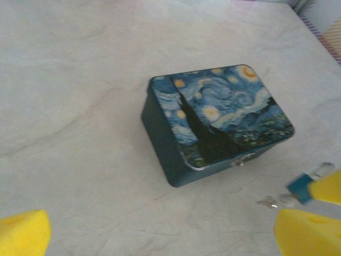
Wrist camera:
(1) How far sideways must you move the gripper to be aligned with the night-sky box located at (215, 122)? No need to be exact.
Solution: Right by 65 millimetres.
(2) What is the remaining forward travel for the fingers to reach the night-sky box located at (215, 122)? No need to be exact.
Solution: Around 180 millimetres.
